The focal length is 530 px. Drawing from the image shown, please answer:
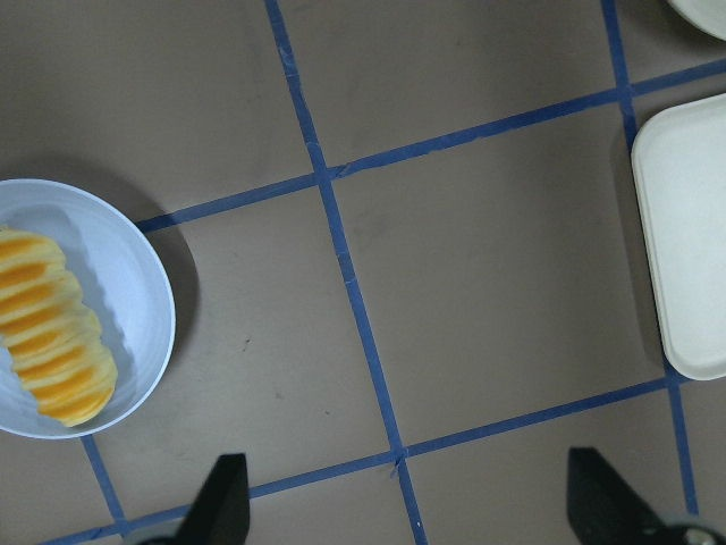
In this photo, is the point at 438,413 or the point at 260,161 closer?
the point at 260,161

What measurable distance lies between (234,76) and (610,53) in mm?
282

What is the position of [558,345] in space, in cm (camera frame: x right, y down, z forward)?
(15.9, 6.0, 43.5)

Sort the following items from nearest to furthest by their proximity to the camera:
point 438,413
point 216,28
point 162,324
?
point 216,28
point 162,324
point 438,413

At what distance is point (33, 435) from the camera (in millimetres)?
410

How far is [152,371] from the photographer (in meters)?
0.415

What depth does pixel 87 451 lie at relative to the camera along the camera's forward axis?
1.455 feet

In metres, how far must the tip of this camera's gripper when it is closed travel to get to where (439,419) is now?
0.296

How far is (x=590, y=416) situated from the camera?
447 millimetres

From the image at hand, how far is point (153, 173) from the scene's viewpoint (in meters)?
0.403

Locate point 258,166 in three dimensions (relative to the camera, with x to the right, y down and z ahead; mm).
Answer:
(-82, -81, 403)

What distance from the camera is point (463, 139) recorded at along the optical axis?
15.87 inches

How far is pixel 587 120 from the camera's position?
0.403m

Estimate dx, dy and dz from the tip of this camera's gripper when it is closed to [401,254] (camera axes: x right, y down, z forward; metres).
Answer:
(0.016, -0.072, 0.258)

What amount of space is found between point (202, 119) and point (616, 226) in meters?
0.331

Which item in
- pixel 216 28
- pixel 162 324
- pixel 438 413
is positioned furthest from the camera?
pixel 438 413

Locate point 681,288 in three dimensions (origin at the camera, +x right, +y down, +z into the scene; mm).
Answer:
(256, 13, 427)

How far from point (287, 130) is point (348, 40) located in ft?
0.260

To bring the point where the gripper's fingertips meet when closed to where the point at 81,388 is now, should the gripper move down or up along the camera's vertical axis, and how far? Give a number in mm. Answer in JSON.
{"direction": "down", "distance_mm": 28}

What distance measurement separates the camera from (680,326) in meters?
0.433

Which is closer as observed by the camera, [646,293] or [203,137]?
[203,137]

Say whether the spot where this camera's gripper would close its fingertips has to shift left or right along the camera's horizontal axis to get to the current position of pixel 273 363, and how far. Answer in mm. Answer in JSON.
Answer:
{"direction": "left", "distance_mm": 87}

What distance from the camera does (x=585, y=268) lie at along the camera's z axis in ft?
1.389

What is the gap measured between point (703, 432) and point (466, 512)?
0.216m

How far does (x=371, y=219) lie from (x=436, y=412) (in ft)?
0.560

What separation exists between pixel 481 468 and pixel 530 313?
141 mm

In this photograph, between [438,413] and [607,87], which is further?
[438,413]
